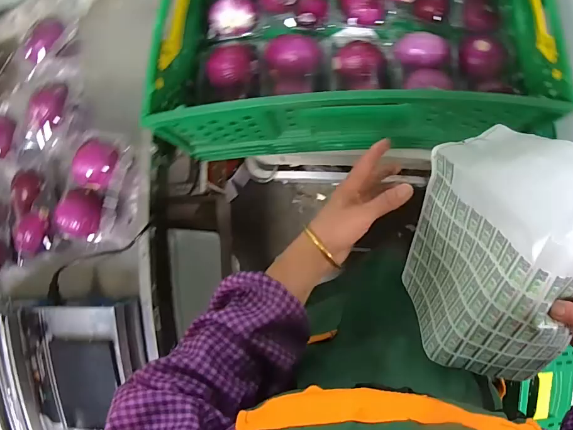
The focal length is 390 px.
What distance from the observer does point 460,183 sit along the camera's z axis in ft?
1.169

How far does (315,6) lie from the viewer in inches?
23.91

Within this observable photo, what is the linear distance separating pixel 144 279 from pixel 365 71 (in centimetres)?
47.3

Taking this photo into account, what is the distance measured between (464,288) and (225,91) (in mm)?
481

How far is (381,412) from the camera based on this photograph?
0.220m

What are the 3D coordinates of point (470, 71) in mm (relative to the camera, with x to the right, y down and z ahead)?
(294, -254, 572)

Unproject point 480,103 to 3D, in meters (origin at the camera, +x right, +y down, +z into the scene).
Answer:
(0.257, -0.163, 0.471)

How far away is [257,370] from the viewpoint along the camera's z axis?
1.179 feet

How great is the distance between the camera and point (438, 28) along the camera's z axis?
1.990 feet

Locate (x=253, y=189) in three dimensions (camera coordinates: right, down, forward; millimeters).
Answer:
(-120, -93, 1399)

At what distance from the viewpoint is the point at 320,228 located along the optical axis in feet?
1.282

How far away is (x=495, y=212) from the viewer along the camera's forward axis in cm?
31.2

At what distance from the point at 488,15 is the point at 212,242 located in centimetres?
73.0

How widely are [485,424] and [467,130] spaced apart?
0.435 metres

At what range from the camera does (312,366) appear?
0.394 metres

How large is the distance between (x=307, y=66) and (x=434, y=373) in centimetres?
48.8

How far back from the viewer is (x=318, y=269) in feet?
1.297
